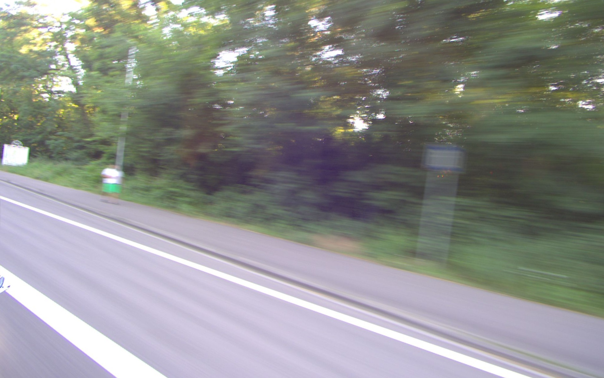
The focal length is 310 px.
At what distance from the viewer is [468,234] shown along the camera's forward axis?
319 inches

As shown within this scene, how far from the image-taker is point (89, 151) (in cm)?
3167

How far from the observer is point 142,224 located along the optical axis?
939 centimetres

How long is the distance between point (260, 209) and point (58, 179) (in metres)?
19.7

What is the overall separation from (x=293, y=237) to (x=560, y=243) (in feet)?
21.9

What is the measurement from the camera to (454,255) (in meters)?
8.10

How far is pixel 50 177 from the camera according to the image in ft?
76.2

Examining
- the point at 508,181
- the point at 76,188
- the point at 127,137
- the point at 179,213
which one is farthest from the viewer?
the point at 76,188

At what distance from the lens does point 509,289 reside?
6.48 m

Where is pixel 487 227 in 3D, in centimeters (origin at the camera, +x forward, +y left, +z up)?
(817, -484, -75)

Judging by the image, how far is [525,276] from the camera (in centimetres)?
633

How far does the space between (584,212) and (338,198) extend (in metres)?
6.87

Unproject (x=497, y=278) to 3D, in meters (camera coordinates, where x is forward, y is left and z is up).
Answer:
(6.56, -4.11, -1.65)

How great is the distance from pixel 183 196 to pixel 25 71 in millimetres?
25715

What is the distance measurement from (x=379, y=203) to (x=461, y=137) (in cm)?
284

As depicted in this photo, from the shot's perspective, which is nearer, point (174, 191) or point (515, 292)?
point (515, 292)

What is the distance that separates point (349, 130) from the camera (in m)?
8.82

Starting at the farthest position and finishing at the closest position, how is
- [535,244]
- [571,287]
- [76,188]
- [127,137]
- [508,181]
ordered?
[76,188]
[127,137]
[508,181]
[535,244]
[571,287]

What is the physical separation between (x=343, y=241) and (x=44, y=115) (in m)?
41.7

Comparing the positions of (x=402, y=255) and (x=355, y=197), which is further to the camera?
(x=355, y=197)

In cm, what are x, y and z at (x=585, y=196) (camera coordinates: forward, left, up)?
(772, -702, 2)

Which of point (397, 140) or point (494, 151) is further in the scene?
point (397, 140)

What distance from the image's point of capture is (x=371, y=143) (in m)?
9.62
